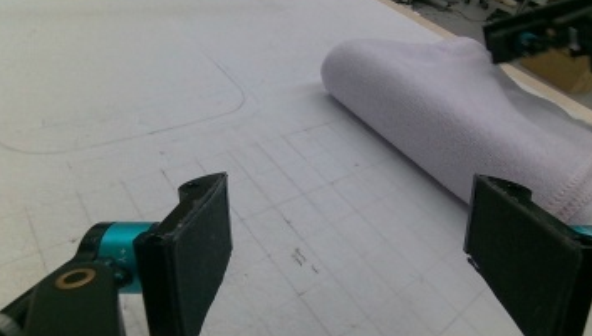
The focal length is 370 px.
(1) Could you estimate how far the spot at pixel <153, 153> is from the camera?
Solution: Approximately 20.3 cm
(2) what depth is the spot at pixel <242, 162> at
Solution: Approximately 21.2 cm
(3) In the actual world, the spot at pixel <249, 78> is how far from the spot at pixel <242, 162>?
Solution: Approximately 10.0 cm
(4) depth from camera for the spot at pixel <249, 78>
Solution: Approximately 28.6 cm
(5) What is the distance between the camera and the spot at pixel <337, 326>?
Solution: Approximately 14.8 cm
